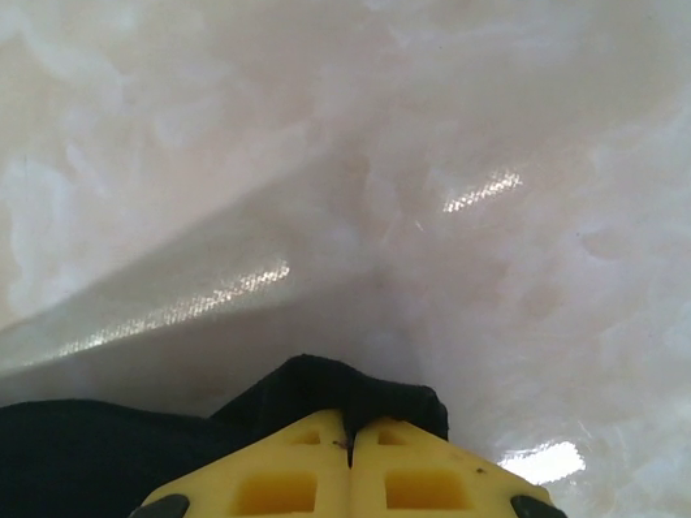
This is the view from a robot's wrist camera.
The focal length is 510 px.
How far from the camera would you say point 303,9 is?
12.3 centimeters
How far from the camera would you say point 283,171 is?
13.2 centimeters
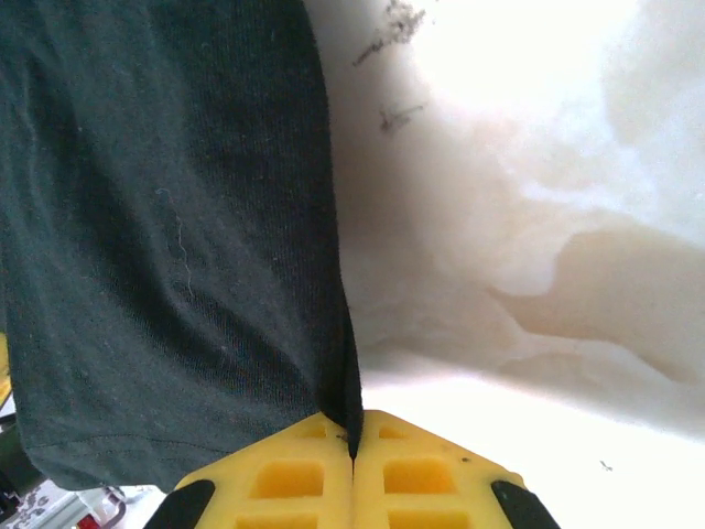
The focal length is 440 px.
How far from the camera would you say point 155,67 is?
10.2 centimeters
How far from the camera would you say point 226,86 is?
8.9 centimeters
